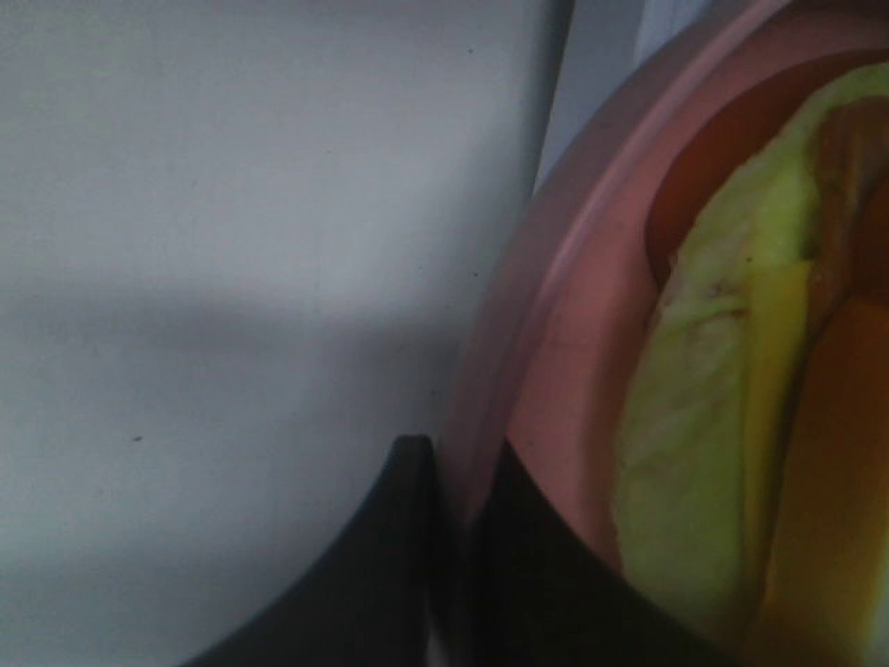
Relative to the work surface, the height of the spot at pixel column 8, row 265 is 0 millimeters.
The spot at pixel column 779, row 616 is 105 millimeters above the work surface.
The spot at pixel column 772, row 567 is 103 millimeters above the work surface.
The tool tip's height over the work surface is 76 millimeters.
